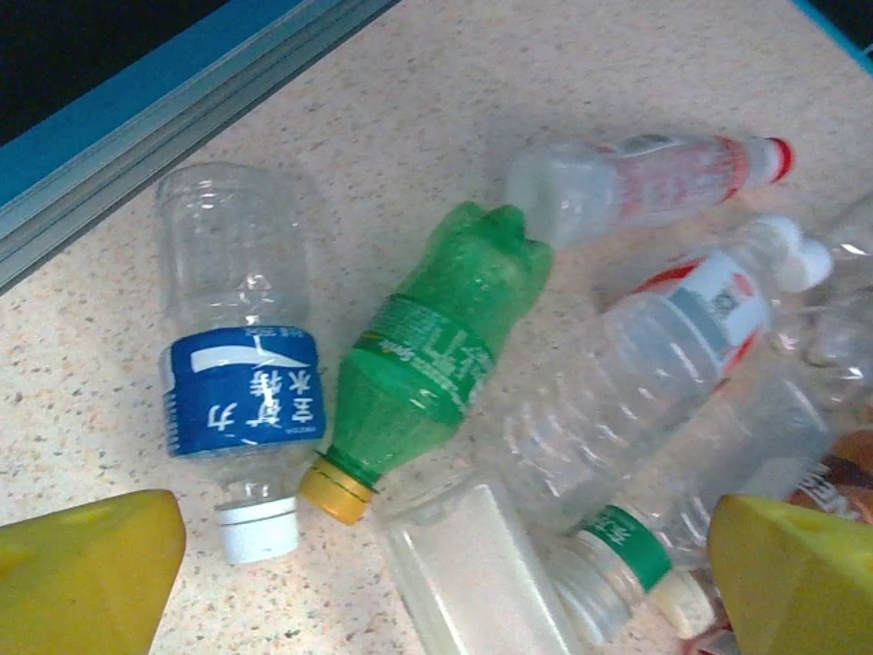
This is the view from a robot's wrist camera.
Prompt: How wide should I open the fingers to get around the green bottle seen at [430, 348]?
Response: Around 0.054 meters.

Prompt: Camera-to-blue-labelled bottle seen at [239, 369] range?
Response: Around 0.198 meters.

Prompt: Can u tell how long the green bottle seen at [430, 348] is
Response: Around 0.164 meters.

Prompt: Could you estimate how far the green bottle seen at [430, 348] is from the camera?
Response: Around 0.224 meters.

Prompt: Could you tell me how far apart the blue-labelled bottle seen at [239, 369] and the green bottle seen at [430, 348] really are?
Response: Around 0.076 meters.

